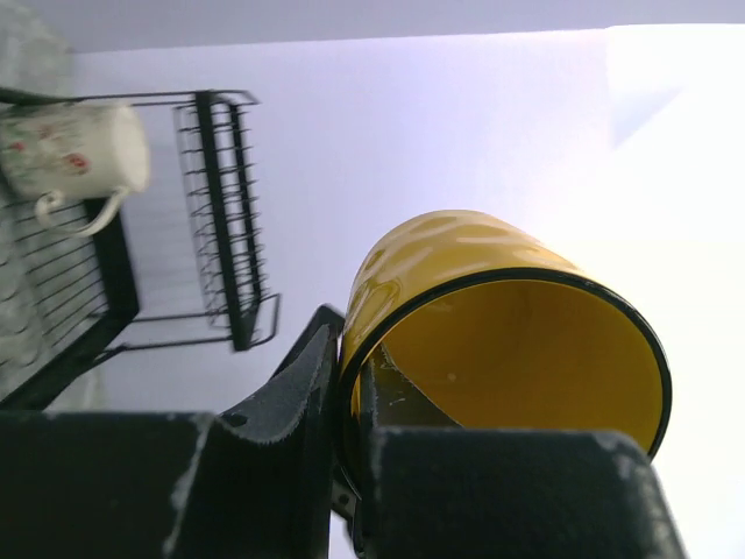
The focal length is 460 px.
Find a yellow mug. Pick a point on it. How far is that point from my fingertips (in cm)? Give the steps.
Where the fingertips would meet: pixel (352, 336), depth ~ 14.9 cm
Yellow mug: pixel (513, 340), depth ~ 18.1 cm
Ahead = object depth - fingertip depth = 18.1 - 14.9 = 3.2 cm
Right of the fingertips ~ 6.3 cm
Down from the fingertips ~ 0.5 cm
Total distance = sqrt(ahead**2 + right**2 + down**2) = sqrt(3.2**2 + 6.3**2 + 0.5**2) = 7.1 cm
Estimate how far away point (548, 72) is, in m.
0.778
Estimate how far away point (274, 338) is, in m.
0.734
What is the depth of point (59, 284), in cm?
54.7
